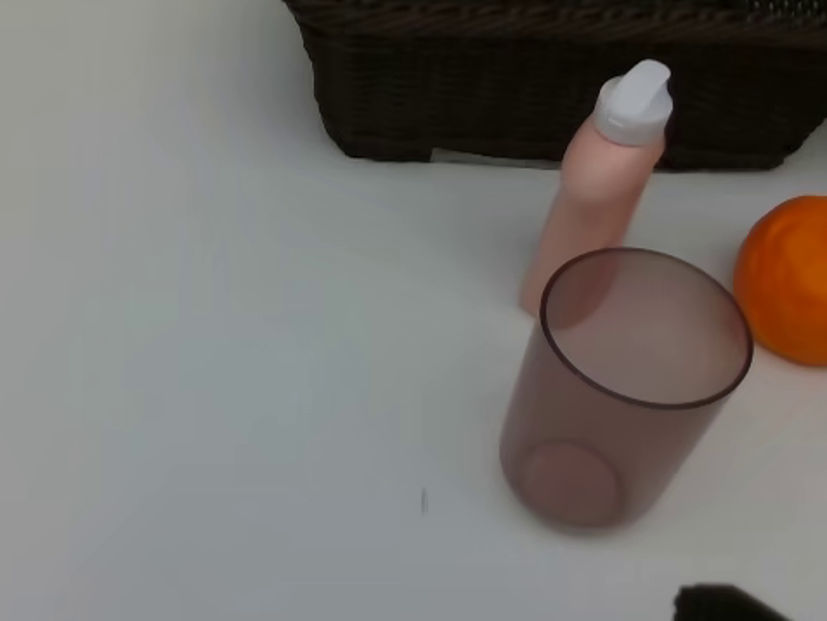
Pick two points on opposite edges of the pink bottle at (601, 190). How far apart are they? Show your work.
Physical size ≈ 3.2 cm
Edge pixels: (561, 172), (635, 206)
Apparent size = √((635 − 561)² + (206 − 172)²) = 81 px
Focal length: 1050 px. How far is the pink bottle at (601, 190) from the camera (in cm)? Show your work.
Distance from the camera = focal length × physical size ÷ apparent size = 1050 × 3.2 ÷ 81 = 41.5 cm
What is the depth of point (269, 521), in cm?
40.8
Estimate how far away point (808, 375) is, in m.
0.46
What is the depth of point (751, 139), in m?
0.51
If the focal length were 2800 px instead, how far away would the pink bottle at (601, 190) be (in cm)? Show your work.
Distance from the camera = focal length × physical size ÷ apparent size = 2800 × 3.2 ÷ 81 = 110.6 cm
